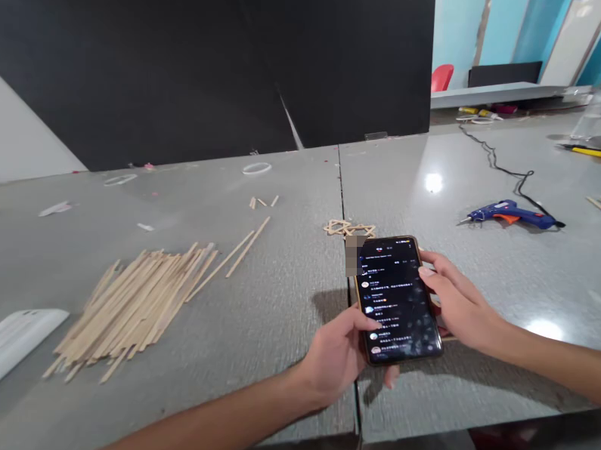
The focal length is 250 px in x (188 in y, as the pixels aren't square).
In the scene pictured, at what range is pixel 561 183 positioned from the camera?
40.1 cm

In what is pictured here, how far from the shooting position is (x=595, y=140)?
486mm

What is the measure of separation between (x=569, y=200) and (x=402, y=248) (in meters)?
0.433

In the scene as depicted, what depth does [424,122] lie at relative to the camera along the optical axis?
29.54 inches

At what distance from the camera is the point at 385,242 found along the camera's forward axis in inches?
10.59

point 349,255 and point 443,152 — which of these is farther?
point 443,152

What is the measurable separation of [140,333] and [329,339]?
0.308m

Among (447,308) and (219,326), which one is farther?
(219,326)

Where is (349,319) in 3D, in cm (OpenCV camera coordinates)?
(4.6, 11.6, 22.6)

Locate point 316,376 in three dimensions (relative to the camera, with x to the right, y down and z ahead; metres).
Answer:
(0.015, 0.170, 0.216)

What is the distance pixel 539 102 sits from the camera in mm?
762

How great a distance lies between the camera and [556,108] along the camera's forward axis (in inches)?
28.03

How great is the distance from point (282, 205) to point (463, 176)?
0.444 m

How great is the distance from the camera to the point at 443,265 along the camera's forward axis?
0.238 m

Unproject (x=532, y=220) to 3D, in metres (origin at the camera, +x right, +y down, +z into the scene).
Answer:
(0.388, -0.010, 0.327)

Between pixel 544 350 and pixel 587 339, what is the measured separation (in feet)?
0.379

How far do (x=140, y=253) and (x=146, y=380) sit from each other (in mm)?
316

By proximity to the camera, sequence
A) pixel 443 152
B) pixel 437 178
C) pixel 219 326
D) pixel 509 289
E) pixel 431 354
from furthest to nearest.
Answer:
pixel 443 152 → pixel 437 178 → pixel 219 326 → pixel 509 289 → pixel 431 354

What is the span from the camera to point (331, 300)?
35.6 centimetres

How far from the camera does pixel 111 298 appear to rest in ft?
1.585

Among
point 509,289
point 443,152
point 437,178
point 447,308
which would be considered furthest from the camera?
point 443,152

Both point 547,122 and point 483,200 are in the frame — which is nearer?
point 483,200

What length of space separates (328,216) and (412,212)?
0.574 ft
